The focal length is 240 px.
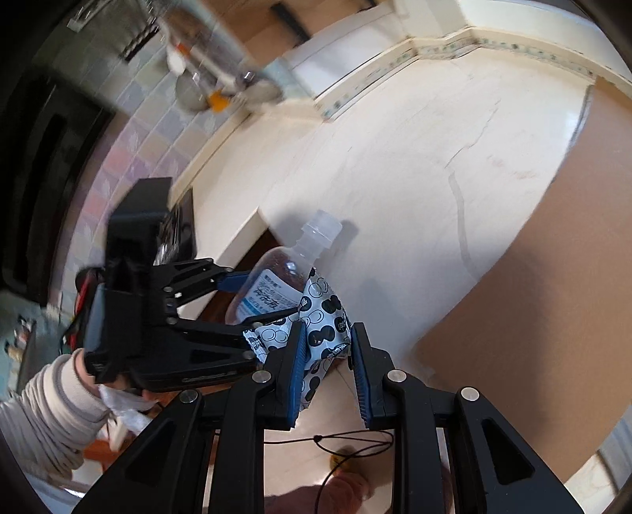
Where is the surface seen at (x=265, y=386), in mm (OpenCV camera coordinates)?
(-18, 37, 69)

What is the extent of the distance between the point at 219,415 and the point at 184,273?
0.136 meters

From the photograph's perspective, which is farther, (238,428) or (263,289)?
(263,289)

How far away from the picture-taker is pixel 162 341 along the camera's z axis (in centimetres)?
11.0

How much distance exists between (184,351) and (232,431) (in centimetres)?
7.9

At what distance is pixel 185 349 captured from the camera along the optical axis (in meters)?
0.111

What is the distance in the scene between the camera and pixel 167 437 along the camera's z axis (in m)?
0.047

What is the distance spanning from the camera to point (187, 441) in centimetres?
4.4

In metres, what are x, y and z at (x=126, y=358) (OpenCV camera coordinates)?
(-0.103, 0.048, 0.090)

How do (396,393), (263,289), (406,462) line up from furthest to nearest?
(263,289)
(396,393)
(406,462)

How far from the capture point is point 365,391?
7.2cm

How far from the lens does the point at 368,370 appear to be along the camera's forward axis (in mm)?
80

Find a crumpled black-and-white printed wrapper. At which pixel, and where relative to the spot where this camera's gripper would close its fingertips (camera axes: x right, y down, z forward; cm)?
(322, 320), offset (-0.2, -1.2, -2.2)

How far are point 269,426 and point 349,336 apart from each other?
5.7cm

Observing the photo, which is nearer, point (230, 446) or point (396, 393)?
point (230, 446)

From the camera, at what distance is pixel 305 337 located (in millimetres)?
105

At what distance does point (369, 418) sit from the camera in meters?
0.062

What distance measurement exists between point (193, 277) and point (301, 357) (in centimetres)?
11.7
